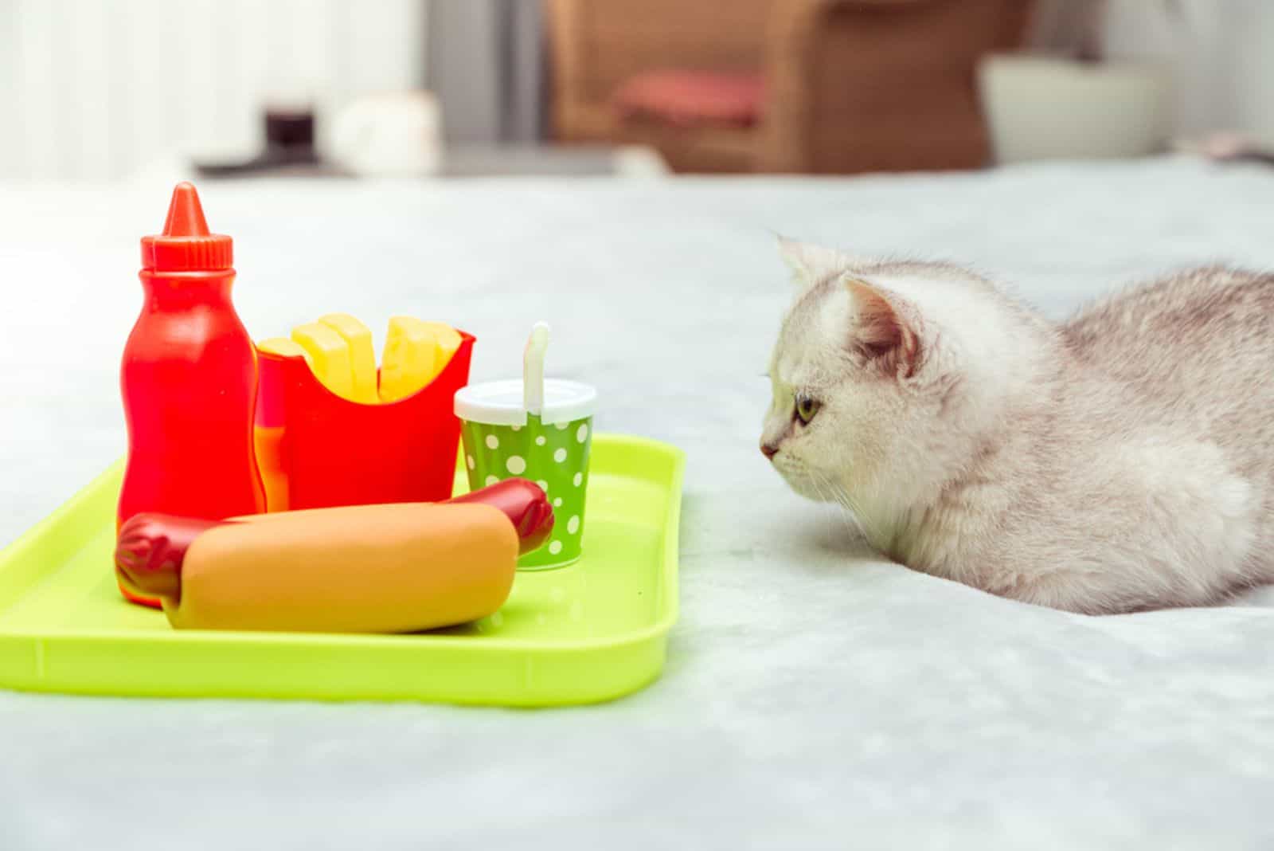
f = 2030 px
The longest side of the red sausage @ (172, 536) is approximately 13.9 cm.
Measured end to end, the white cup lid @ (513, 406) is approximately 5.3 cm.
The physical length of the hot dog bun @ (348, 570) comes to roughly 11.4 cm.
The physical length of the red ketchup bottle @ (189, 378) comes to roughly 14.7 cm.
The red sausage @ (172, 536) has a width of 2.8 cm.
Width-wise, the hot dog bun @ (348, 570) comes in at 3.9 cm.
